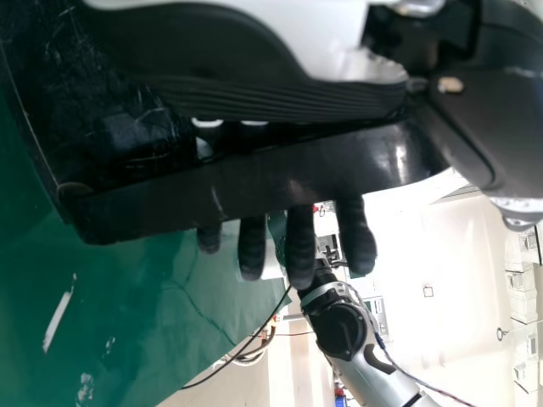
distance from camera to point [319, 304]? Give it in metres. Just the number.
0.386
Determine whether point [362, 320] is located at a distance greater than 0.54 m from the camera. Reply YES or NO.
NO
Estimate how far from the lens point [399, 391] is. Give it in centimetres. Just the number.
30.9
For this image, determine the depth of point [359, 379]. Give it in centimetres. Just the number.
33.0
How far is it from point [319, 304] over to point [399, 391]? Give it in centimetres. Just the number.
13.9
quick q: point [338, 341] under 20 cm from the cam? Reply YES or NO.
NO
